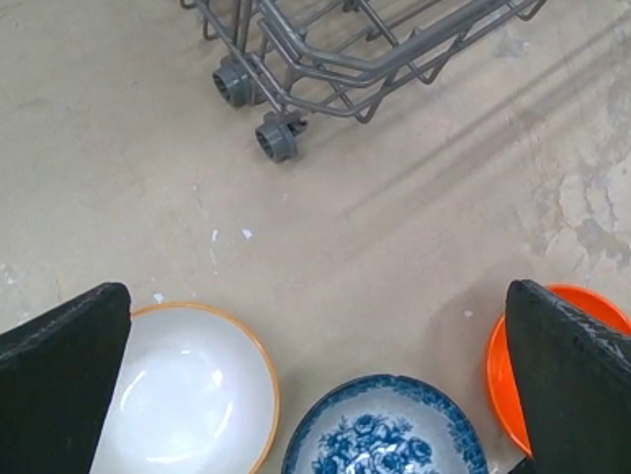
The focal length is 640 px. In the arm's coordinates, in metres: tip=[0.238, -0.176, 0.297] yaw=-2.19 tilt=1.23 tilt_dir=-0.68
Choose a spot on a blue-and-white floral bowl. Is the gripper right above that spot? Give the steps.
Blue-and-white floral bowl: pixel (384, 473)
Spot straight below the gripper: (256, 387)
Offset right in the picture ~ 0.084 m
Offset up in the picture ~ -0.047 m
Picture right, in the arm's axes = (cos(yaw), sin(yaw)) = (cos(-2.19), sin(-2.19)) = (-0.580, -0.814)
Picture up, in the arm's axes = (-sin(yaw), cos(yaw)) = (0.814, -0.580)
Move = offset right * picture right + offset up * picture up = 0.084 * (-0.580, -0.814) + (-0.047) * (0.814, -0.580) = (-0.087, -0.041) m
Goal = tip + move = (0.238, -0.176) + (-0.087, -0.041) = (0.151, -0.217) m
Distance to move = sqrt((-0.087)**2 + (-0.041)**2) = 0.096 m
Lined up (within 0.02 m)? 0.096 >= 0.02, so no
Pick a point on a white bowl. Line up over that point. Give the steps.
White bowl: pixel (192, 415)
Spot straight below the gripper: (256, 387)
Offset right in the picture ~ -0.036 m
Offset up in the picture ~ -0.016 m
Picture right, in the arm's axes = (cos(yaw), sin(yaw)) = (cos(-2.19), sin(-2.19)) = (-0.580, -0.814)
Picture up, in the arm's axes = (-sin(yaw), cos(yaw)) = (0.814, -0.580)
Move = offset right * picture right + offset up * picture up = -0.036 * (-0.580, -0.814) + (-0.016) * (0.814, -0.580) = (0.008, 0.039) m
Goal = tip + move = (0.238, -0.176) + (0.008, 0.039) = (0.246, -0.137) m
Distance to move = sqrt(0.008**2 + 0.039**2) = 0.040 m
Lined up to begin with (within 0.02 m)? 0.040 >= 0.02, so no
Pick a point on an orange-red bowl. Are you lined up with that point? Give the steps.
Orange-red bowl: pixel (504, 399)
Spot straight below the gripper: (256, 387)
Offset right in the picture ~ 0.154 m
Offset up in the picture ~ -0.004 m
Picture right, in the arm's axes = (cos(yaw), sin(yaw)) = (cos(-2.19), sin(-2.19)) = (-0.580, -0.814)
Picture up, in the arm's axes = (-sin(yaw), cos(yaw)) = (0.814, -0.580)
Move = offset right * picture right + offset up * picture up = 0.154 * (-0.580, -0.814) + (-0.004) * (0.814, -0.580) = (-0.093, -0.123) m
Goal = tip + move = (0.238, -0.176) + (-0.093, -0.123) = (0.145, -0.299) m
Distance to move = sqrt((-0.093)**2 + (-0.123)**2) = 0.154 m
Lined up (within 0.02 m)? 0.154 >= 0.02, so no
